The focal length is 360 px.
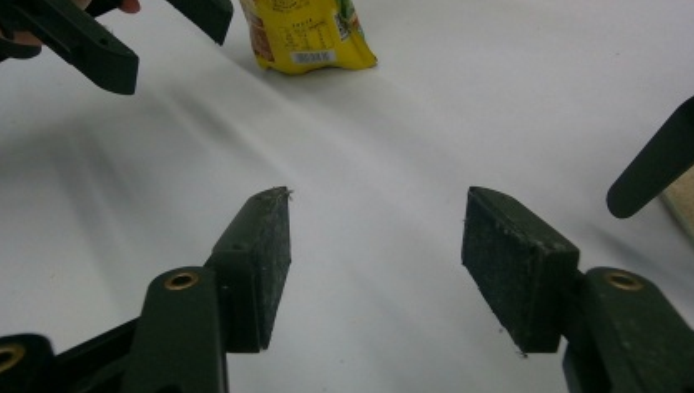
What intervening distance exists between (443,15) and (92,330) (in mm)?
334

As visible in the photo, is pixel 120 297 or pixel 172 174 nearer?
pixel 120 297

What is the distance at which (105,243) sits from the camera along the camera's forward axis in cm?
22.5

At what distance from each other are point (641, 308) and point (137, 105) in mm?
351

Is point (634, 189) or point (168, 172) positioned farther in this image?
point (168, 172)

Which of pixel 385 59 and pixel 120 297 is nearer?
pixel 120 297

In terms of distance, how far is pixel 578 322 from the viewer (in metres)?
0.068

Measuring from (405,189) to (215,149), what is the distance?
0.140 meters

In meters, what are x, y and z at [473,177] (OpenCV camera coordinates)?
(0.071, -0.011, 0.203)

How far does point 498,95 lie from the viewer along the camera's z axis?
0.780 ft

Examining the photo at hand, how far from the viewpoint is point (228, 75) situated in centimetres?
31.2

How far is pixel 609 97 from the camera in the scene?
0.219 m

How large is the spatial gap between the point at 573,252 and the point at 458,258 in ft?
0.349

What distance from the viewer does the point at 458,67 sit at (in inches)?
10.34

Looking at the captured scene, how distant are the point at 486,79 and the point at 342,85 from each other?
0.104m

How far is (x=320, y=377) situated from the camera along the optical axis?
0.513 feet

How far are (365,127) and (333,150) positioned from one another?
28 mm

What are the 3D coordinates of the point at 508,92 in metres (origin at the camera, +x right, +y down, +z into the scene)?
(0.107, -0.069, 0.238)

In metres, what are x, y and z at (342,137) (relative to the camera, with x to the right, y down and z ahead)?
(-0.003, -0.039, 0.242)

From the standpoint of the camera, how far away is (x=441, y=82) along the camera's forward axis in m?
0.256

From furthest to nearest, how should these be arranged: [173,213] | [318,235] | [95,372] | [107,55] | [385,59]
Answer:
[385,59] > [173,213] > [318,235] > [107,55] > [95,372]

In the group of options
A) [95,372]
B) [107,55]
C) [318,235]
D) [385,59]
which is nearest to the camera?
[95,372]

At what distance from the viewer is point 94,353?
0.198 feet
